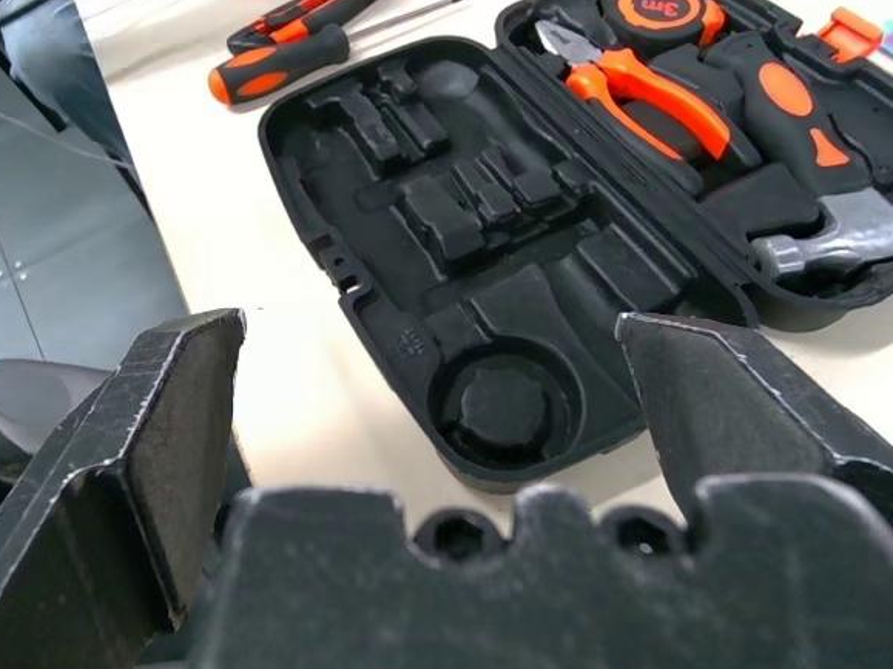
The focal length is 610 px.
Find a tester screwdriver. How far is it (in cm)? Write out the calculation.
Location: (261, 71)
Edge pixels: (333, 24), (346, 60)
Size in the image = √((346 - 333)² + (60 - 24)²) = 38 px
Actual size ≈ 2.4 cm
Depth = focal length × actual size / size in the image = 610 × 2.4 / 38 = 38.5 cm
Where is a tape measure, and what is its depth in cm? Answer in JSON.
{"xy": [654, 13], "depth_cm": 34.0}
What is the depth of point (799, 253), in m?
0.254
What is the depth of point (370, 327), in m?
0.256
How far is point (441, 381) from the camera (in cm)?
24.5
